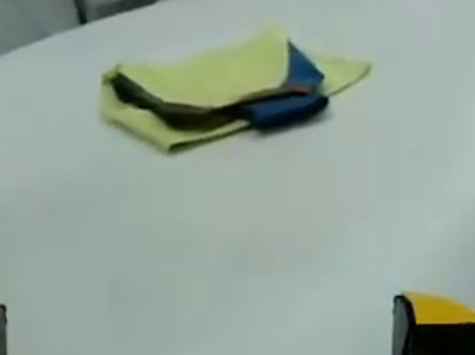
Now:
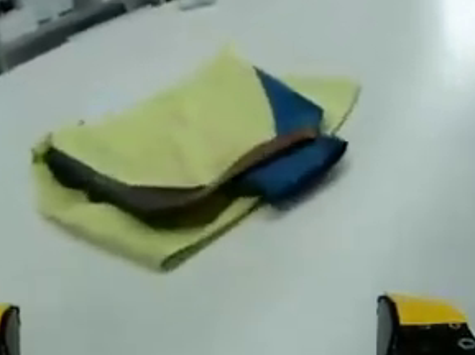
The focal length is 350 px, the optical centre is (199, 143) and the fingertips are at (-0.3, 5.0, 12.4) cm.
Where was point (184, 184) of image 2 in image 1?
[202, 104]
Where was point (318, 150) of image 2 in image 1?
[304, 100]
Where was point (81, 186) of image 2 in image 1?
[132, 100]
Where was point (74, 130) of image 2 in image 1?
[139, 64]
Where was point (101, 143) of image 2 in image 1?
[154, 74]
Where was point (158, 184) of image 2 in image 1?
[184, 103]
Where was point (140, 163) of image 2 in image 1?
[177, 89]
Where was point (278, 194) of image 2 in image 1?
[262, 121]
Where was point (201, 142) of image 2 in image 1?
[225, 82]
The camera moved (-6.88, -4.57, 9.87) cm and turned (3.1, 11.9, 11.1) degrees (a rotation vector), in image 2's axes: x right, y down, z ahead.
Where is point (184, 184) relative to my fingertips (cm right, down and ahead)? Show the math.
In image 1: (202, 104)
Lens distortion: small
Without the rotation = (202, 104) rotated by (-3.1, -11.9, -11.1) degrees = (123, 130)
Shift in x = 123 - 184 = -61 px
Pixels from centre = 123 - 199 = -76 px
Depth = (focal length * move right - pixels from centre * move ahead) / shift = (350 * (-6.88) - (-76) * 9.87) / (-61) = (-2408 - (-750.12)) / (-61) = -1657.88 / (-61) = 27.2 cm
Right of the camera = (x - centre x) * depth / focal length = (184 - 199) * 27.2 / 350 = -1.2 cm
Down from the camera = (y - centre y) * depth / focal length = (184 - 143) * 27.2 / 350 = 3.2 cm
Offset = (right, down, depth) - fingertips = (-1.2, 3.2, 27.2) - (-0.3, 5.0, 12.4) = (-0.9, -1.8, 14.8) cm
Would the fingertips close on that exact spot? no
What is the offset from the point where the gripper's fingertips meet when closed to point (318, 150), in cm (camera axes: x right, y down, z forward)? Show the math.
In image 1: (304, 100)
Lens distortion: small
Without the rotation = (304, 100) rotated by (-3.1, -11.9, -11.1) degrees = (221, 109)
Shift in x = 221 - 318 = -97 px
Pixels from centre = 221 - 199 = 22 px
Depth = (focal length * move right - pixels from centre * move ahead) / shift = (350 * (-6.88) - 22 * 9.87) / (-97) = (-2408 - 217.14) / (-97) = -2625.14 / (-97) = 27.1 cm
Right of the camera ~ 9.6 cm
Down from the camera ~ 0.6 cm
Offset = (right, down, depth) - fingertips = (9.6, 0.6, 27.1) - (-0.3, 5.0, 12.4) = (9.9, -4.4, 14.7) cm
Would the fingertips close on that exact spot? no
